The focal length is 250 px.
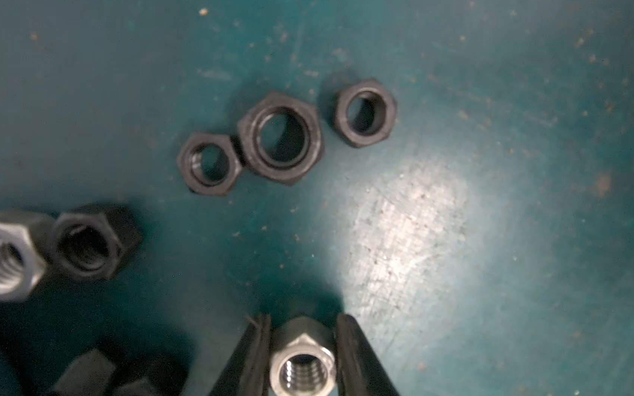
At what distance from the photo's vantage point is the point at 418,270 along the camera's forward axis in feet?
0.318

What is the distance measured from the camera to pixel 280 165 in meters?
0.075

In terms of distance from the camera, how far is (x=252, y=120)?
0.224 ft

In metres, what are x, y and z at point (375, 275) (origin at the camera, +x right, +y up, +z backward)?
(0.021, -0.027, -0.095)

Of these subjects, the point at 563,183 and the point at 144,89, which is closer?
the point at 144,89

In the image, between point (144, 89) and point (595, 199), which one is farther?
point (595, 199)

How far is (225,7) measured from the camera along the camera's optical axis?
0.230ft

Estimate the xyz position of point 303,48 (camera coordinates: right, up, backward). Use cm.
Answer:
(-0.4, 4.3, -7.5)

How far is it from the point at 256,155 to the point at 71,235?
0.061 meters

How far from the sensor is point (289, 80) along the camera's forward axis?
0.252 ft

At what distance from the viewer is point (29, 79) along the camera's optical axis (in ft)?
0.223

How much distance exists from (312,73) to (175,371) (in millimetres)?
109

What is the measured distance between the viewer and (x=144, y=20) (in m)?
0.068

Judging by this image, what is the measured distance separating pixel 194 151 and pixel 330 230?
5.0cm

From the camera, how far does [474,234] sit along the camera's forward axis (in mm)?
96

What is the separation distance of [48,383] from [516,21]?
0.200m

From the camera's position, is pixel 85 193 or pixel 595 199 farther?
pixel 595 199

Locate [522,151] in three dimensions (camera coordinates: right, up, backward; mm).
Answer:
(71, 15, -91)

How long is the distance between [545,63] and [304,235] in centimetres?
9.6

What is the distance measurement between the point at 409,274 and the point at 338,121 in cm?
6.0

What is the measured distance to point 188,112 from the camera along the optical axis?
75 millimetres
